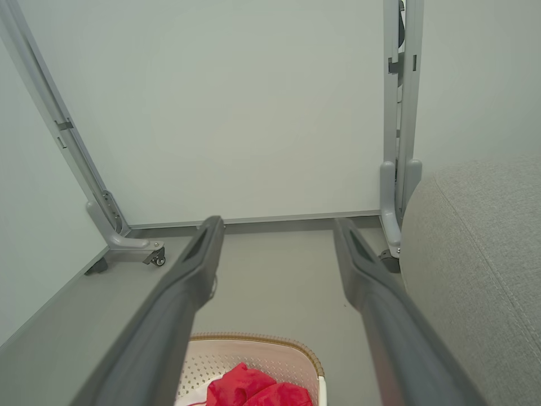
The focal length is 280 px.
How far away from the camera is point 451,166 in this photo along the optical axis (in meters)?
0.481

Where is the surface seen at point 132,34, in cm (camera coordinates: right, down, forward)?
(-36.9, -44.9, 71.8)

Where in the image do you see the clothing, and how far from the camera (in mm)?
(257, 389), 462 mm

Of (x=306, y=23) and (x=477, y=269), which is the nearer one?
(x=477, y=269)

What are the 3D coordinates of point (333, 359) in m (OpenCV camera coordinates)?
(0.128, 0.319, 0.560)

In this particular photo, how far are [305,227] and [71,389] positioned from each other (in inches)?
30.08

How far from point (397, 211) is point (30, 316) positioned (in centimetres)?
106.5

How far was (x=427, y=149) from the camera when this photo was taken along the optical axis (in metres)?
0.734

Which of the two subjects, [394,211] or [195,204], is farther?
[195,204]

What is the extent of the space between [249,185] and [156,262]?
0.410 m

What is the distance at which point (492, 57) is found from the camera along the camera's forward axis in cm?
60.8

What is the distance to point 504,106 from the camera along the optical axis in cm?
64.9

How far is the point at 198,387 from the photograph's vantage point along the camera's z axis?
1.697ft

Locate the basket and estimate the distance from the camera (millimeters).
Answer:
(251,352), 480 millimeters

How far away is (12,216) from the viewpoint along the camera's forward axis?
0.679 metres

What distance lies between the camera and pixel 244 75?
726 mm

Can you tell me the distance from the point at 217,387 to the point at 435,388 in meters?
0.525

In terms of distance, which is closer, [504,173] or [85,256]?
[504,173]

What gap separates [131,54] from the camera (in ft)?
2.438

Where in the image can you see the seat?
[522,254]
